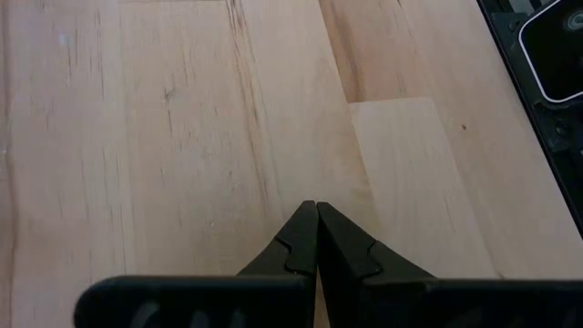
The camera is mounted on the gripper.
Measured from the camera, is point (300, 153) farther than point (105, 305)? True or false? True.
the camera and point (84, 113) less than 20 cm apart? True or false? True.
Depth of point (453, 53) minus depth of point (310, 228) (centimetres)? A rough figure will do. ~5 cm.
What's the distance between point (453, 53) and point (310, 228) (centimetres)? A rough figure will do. ~11 cm.
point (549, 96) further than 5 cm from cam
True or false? True.
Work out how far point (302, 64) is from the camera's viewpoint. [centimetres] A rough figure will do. ~12 cm.
